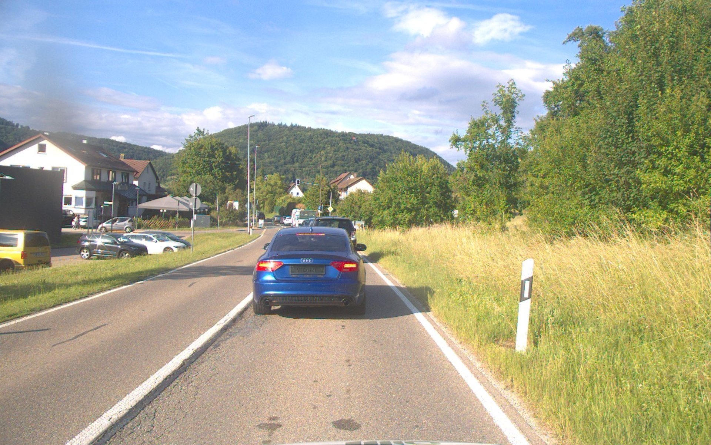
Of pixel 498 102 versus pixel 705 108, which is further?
pixel 498 102

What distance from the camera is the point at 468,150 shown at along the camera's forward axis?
1673 inches

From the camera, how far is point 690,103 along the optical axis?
1236cm

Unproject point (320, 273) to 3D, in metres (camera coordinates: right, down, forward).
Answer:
(-0.61, 0.77, 8.92)

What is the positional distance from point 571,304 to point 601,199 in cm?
937

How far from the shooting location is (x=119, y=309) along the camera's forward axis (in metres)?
10.1

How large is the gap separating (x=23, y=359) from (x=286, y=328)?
3279mm

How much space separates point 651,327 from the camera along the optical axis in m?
7.13

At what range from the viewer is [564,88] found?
22092mm

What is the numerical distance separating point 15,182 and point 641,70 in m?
43.8

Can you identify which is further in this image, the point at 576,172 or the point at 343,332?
the point at 576,172

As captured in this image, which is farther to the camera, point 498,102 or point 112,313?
point 498,102

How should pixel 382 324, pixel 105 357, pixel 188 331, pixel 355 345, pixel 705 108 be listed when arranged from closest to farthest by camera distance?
pixel 105 357, pixel 355 345, pixel 188 331, pixel 382 324, pixel 705 108

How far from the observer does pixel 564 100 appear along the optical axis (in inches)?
859

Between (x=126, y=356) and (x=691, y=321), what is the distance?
20.3ft

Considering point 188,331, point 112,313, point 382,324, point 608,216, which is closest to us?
point 188,331

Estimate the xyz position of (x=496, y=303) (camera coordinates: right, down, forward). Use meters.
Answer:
(2.07, 1.23, 9.11)

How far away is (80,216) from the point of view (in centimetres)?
6570

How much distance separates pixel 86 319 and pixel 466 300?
236 inches

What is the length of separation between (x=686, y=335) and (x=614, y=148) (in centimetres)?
841

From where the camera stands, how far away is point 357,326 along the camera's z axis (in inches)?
342

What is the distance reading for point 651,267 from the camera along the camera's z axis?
26.6 ft

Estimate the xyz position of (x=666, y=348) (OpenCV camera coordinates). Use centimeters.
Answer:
(328, 132, 642)
